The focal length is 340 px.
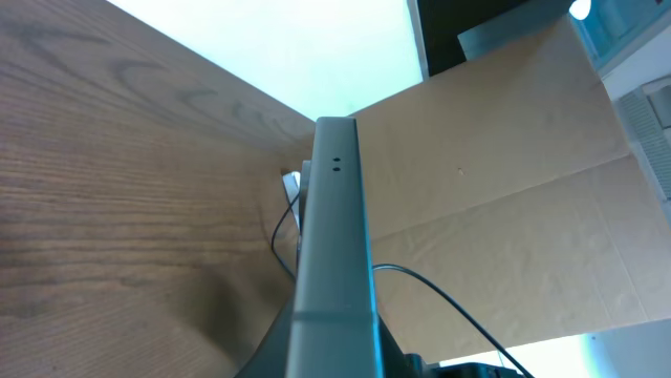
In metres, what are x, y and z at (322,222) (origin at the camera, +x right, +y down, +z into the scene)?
(-0.004, 0.008, 0.086)

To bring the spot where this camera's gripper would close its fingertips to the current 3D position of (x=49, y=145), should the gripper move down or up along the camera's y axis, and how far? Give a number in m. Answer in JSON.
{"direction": "up", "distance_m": 0.073}

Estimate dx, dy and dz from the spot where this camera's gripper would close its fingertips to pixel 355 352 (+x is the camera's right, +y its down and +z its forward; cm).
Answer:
(0.4, -0.5, -3.5)

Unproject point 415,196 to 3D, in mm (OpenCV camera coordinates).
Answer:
(232, 22, 1020)

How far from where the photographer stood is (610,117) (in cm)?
86.6

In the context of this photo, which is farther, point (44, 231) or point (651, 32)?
point (651, 32)

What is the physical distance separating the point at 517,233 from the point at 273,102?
739 mm

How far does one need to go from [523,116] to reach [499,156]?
12.7 cm

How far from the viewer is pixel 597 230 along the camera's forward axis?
870 mm

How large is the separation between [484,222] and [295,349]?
0.99 metres

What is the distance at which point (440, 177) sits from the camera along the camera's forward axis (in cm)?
100.0

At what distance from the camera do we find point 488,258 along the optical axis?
949mm

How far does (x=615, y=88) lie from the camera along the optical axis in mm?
2411

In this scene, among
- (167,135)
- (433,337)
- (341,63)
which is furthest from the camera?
(433,337)

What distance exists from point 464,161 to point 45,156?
0.93 meters

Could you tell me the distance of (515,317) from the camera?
92.1cm

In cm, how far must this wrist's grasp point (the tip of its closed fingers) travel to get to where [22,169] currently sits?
31.4

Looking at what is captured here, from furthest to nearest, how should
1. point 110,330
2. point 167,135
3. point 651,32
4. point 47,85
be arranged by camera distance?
point 651,32
point 167,135
point 47,85
point 110,330

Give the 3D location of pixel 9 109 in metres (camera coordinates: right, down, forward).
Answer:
(-0.272, -0.066, 0.280)

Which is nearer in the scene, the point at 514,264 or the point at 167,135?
the point at 167,135

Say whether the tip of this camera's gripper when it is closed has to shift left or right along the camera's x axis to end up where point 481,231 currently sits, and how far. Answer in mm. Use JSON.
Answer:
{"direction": "right", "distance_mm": 406}

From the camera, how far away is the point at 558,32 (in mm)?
913

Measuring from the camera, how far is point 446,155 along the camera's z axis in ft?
3.28

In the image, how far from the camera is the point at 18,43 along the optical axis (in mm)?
305

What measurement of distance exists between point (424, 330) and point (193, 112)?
0.87m

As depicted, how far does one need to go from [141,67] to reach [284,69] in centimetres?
34.4

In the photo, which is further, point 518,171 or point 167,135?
point 518,171
